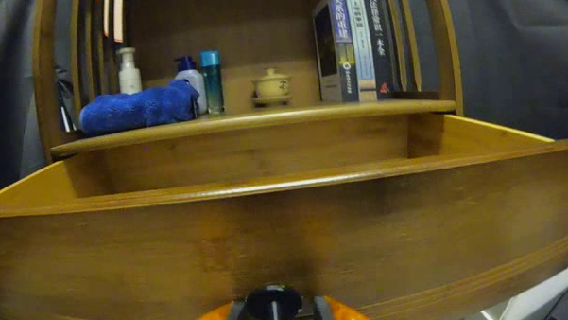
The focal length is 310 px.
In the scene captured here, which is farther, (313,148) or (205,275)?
(313,148)

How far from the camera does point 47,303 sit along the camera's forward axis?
13.8cm

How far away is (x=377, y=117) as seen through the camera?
17.91 inches

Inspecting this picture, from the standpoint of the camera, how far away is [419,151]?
1.441ft

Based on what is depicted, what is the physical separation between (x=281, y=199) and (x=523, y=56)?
4.163 ft

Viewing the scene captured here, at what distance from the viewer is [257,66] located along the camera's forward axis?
26.65 inches

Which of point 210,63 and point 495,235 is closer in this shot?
point 495,235

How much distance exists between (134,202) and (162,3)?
2.309ft

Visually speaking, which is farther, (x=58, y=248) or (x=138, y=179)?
(x=138, y=179)

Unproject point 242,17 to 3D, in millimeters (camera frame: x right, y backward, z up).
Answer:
(-94, -645, 381)

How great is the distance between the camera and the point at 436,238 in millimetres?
149

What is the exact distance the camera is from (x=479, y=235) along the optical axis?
0.15m

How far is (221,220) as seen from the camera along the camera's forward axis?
0.435ft

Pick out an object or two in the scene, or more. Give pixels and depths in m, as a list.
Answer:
- drawer (195,243): 0.134 m
- dark round knob (273,305): 0.133 m
- cabinet (242,139): 0.451 m

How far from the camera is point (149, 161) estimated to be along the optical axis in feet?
1.47

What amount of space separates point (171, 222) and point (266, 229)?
4.4cm

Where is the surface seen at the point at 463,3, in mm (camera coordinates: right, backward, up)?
(709, -922, 729)

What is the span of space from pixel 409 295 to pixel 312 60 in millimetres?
637
